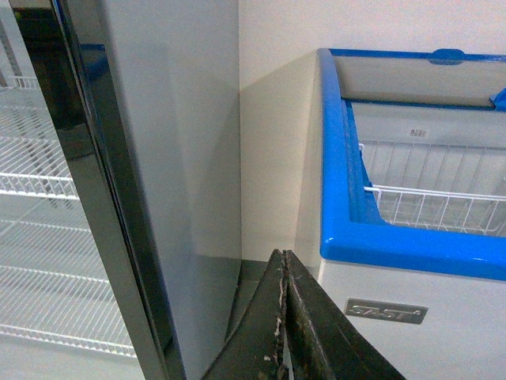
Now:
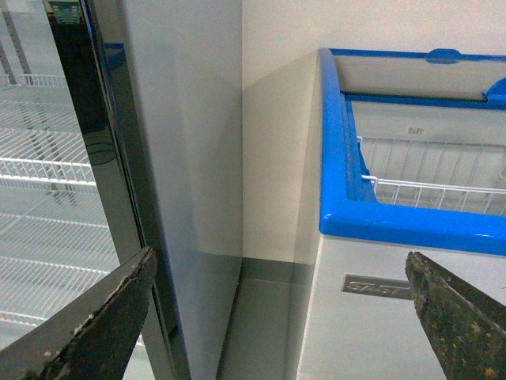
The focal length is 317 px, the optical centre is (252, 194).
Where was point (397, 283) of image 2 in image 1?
[402, 308]
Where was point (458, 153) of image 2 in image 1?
[461, 156]
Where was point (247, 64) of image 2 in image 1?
[244, 65]
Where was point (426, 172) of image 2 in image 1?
[428, 174]
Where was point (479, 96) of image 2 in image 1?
[486, 102]
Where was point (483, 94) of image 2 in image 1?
[490, 100]
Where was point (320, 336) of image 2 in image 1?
hidden
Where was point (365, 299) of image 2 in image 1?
[369, 324]
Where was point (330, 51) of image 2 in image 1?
[330, 51]
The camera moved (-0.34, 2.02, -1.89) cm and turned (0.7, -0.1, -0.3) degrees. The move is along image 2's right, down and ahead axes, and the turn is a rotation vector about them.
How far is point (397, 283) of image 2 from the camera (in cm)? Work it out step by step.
Same point in image 1: (402, 308)
Lens distortion: small
Corrected for the turn = (402, 308) rotated by (-0.7, 0.1, 0.3) degrees = (403, 313)
Shift in y = 313 - 283 = 30 px
Pixels from centre = 313 - 194 = 119 px
Depth = (focal length × move down - pixels from centre × move ahead) / shift = (317 × 2.02 - 119 × (-1.89)) / 30 = (640.34 - (-224.91)) / 30 = 865.25 / 30 = 28.8 cm
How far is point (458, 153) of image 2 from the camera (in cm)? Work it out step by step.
Same point in image 1: (461, 156)
Lens distortion: small
Corrected for the turn = (461, 156) rotated by (-0.7, 0.1, 0.3) degrees = (462, 161)
Shift in y = 161 - 153 = 8 px, too small to triangulate
Estimated depth ≈ 72.7 cm
